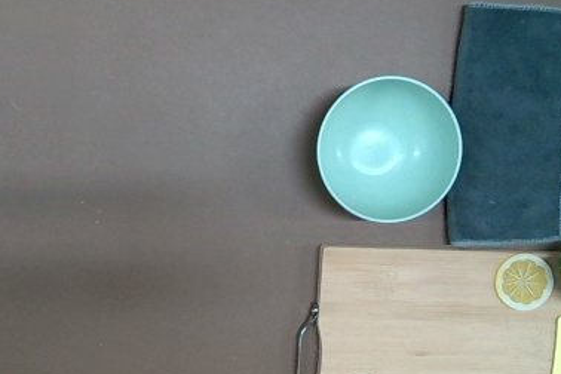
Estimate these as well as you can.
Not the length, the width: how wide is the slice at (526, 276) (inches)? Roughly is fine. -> 2 in.
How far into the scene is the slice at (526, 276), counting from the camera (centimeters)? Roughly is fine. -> 57 cm.
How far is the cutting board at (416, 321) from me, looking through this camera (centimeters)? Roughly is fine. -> 57 cm.
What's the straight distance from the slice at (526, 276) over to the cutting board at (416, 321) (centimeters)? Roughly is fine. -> 12 cm.
